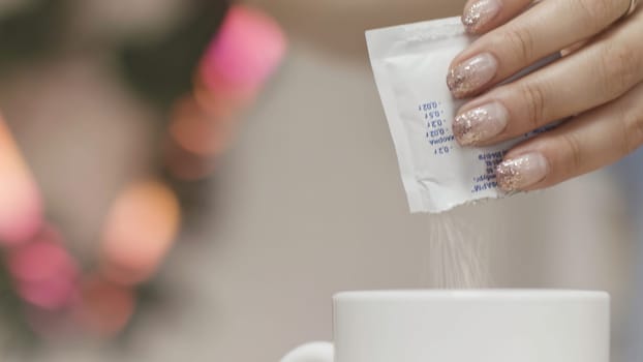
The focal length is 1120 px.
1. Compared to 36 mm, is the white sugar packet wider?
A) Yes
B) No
A
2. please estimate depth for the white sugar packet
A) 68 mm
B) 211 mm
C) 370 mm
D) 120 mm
C
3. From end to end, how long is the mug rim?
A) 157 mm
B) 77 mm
B
